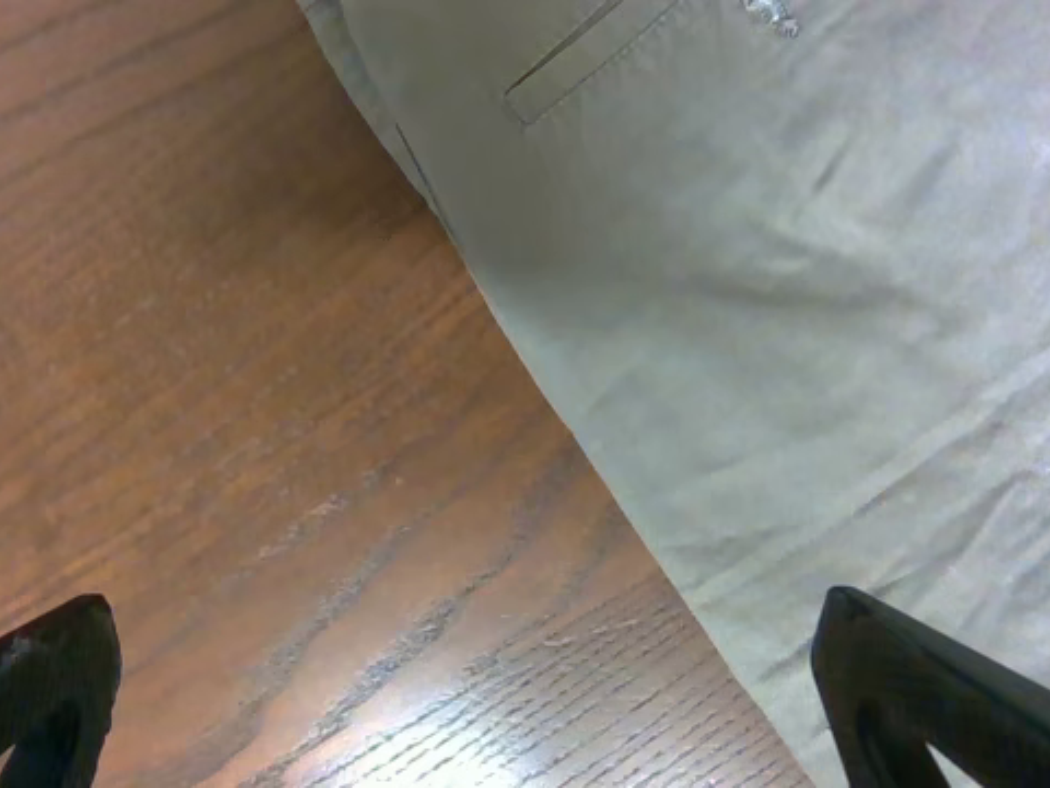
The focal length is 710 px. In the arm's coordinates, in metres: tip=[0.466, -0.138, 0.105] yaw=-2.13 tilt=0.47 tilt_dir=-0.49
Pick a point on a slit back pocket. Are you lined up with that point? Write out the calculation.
Slit back pocket: at (593, 44)
Where the gripper would land: (474, 528)
Gap right in the picture ≈ 0.032 m
Gap up in the picture ≈ 0.131 m
Picture right, in the arm's axes = (cos(yaw), sin(yaw)) = (cos(-2.13), sin(-2.13)) = (-0.531, -0.848)
Picture up, in the arm's axes = (-sin(yaw), cos(yaw)) = (0.848, -0.531)
Move = gap right × picture right + gap up × picture up = 0.032 × (-0.531, -0.848) + 0.131 × (0.848, -0.531) = (0.094, -0.097) m
New position = tip + move = (0.466, -0.138) + (0.094, -0.097) = (0.560, -0.235) m
Length of the move = √(0.094² + (-0.097)²) = 0.135 m
Lined up (within 0.02 m)? 0.135 ≥ 0.02, so no
